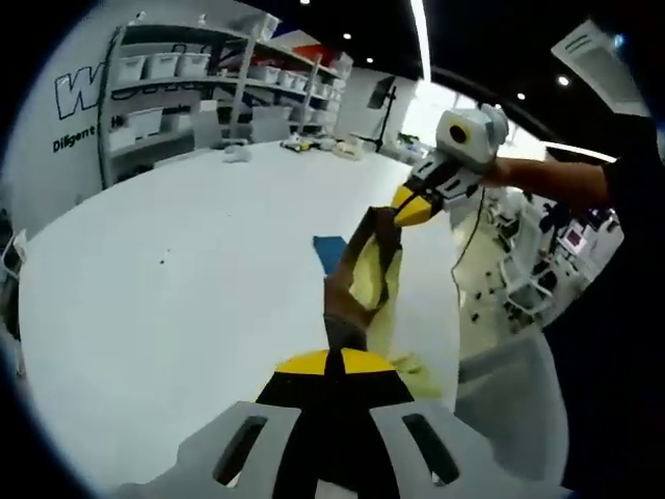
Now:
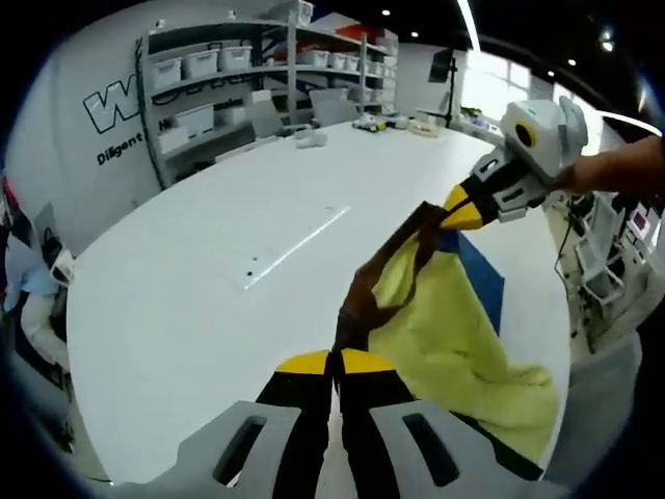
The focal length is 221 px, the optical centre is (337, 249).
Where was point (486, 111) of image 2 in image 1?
[423, 139]
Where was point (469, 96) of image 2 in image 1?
[409, 124]
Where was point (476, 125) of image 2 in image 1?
[411, 151]
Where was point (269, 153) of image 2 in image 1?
[201, 164]
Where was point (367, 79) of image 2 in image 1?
[312, 99]
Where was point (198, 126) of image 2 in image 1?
[146, 128]
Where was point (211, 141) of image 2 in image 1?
[154, 146]
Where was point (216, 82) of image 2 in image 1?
[170, 86]
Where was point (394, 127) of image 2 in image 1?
[319, 148]
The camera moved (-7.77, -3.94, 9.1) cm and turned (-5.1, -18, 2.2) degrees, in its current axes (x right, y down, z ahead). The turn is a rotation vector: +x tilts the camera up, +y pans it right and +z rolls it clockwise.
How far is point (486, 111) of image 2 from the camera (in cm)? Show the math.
Match in image 1: (423, 139)
Lens distortion: too large to triangulate
Depth ≈ 339.0 cm
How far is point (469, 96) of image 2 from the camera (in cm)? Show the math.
Match in image 1: (409, 124)
Lens distortion: too large to triangulate
Depth ≈ 341.5 cm
